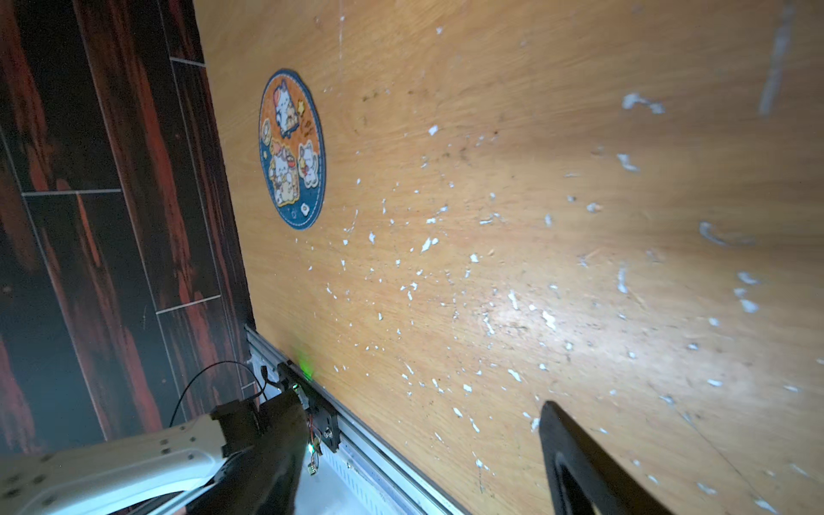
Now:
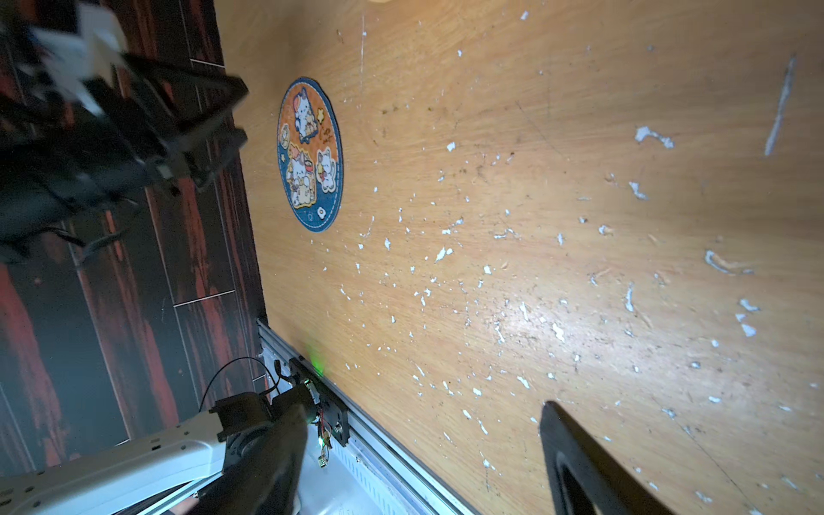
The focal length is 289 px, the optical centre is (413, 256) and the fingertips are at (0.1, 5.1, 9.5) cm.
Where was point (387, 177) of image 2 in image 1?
[369, 167]
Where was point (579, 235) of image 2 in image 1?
[568, 215]
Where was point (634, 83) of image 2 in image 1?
[621, 46]
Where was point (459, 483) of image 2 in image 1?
[452, 485]
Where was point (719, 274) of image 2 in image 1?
[715, 247]
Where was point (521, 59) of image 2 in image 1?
[502, 31]
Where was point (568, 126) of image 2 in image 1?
[552, 99]
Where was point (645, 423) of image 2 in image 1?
[642, 412]
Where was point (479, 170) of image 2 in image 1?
[462, 152]
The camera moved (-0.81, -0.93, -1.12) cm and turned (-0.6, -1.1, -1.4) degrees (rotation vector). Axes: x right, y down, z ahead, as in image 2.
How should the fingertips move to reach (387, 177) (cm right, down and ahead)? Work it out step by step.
Match in image 1: (369, 167)
Lens distortion: small
With the camera's turn undone = (369, 167) rotated by (0.6, 1.1, 1.4) degrees = (377, 163)
Parallax in y = 163 − 177 = -14 px
Pixels from centre = 163 − 256 = -93 px
Depth = (focal length × move down − pixels from centre × move ahead) ÷ parallax = (289 × (-0.93) − (-93) × (-1.12)) ÷ (-14) = (-268.77 − 104.16) ÷ (-14) = -372.93 ÷ (-14) = 26.6 cm
Right of the camera ≈ -2.4 cm
Down from the camera ≈ -6.8 cm
Offset = (right, down, depth) − fingertips = (-2.4, -6.8, 26.6) − (0.1, 5.1, 9.5) = (-2.5, -11.9, 17.1) cm
If I closed now, would that point be between the fingertips? no
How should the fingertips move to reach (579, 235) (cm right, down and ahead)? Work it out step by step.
Match in image 1: (568, 215)
Lens distortion: small
With the camera's turn undone = (568, 215) rotated by (0.6, 1.1, 1.4) degrees = (576, 215)
Parallax in y = 215 − 235 = -20 px
Pixels from centre = 215 − 256 = -41 px
Depth = (focal length × move down − pixels from centre × move ahead) ÷ parallax = (289 × (-0.93) − (-41) × (-1.12)) ÷ (-20) = (-268.77 − 45.92) ÷ (-20) = -314.69 ÷ (-20) = 15.7 cm
Right of the camera = (x − centre x) × depth ÷ focal length = (579 − 413) × 15.7 ÷ 289 = 9.0 cm
Down from the camera = (y − centre y) × depth ÷ focal length = (235 − 256) × 15.7 ÷ 289 = -1.1 cm
Offset = (right, down, depth) − fingertips = (9.0, -1.1, 15.7) − (0.1, 5.1, 9.5) = (8.9, -6.2, 6.2) cm
If I closed now, would that point be between the fingertips? no
